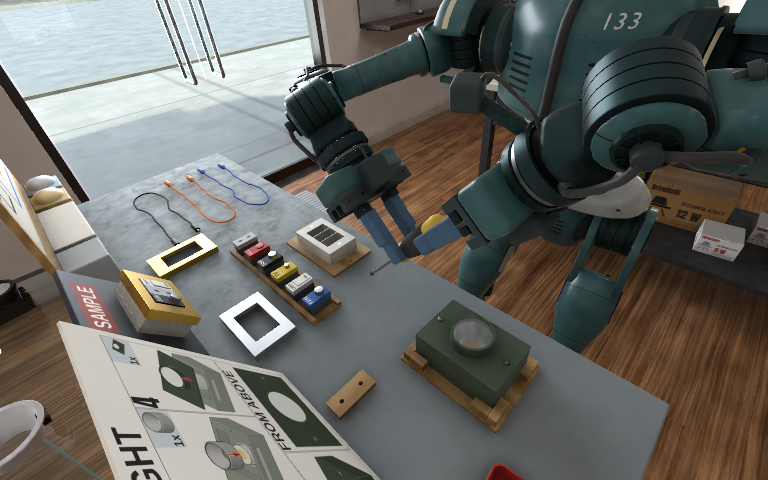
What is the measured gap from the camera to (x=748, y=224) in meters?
1.58

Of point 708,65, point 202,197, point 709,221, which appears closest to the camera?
point 708,65

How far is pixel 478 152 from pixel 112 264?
267.9cm

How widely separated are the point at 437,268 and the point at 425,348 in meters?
1.38

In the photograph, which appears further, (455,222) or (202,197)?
(202,197)

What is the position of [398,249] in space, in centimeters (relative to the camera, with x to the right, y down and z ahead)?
(1.8, 1.2, 44.5)

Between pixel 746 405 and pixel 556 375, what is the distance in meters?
1.28

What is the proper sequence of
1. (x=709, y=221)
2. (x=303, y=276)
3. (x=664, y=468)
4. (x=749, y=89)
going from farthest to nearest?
(x=709, y=221) > (x=664, y=468) > (x=303, y=276) > (x=749, y=89)

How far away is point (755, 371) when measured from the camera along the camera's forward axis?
4.373 ft

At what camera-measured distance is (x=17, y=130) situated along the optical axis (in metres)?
1.57

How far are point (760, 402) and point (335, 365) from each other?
5.154 ft

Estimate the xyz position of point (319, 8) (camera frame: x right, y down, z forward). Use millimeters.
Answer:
(-423, -1518, 2383)

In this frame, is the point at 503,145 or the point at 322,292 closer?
the point at 322,292

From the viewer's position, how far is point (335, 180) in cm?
41.6

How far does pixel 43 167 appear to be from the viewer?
1681mm

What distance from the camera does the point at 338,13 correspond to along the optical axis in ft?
8.04

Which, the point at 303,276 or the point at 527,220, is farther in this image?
the point at 303,276

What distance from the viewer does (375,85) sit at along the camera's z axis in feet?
2.33

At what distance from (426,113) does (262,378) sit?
341.0 cm

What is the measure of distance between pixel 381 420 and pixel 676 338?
153.9cm

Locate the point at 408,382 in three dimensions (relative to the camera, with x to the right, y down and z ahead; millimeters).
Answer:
(36, 207, 528)

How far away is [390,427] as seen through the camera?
0.48 metres

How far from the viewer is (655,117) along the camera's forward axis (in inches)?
7.49
